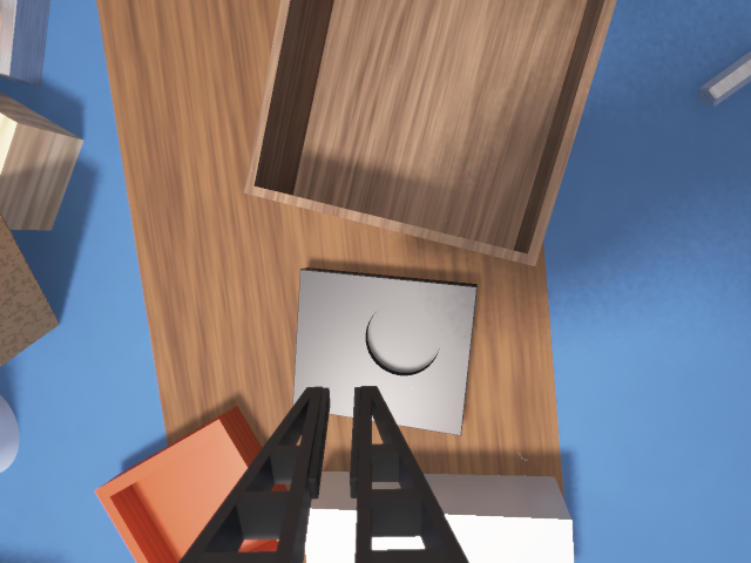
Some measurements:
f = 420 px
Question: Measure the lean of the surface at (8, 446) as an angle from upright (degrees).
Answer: ~0°

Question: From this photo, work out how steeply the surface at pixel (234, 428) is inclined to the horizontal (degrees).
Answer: ~90°

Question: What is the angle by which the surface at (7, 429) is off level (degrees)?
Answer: ~90°

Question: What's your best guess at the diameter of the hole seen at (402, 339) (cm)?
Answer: ~3.5 cm

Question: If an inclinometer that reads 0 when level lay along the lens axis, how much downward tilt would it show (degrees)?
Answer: ~77°

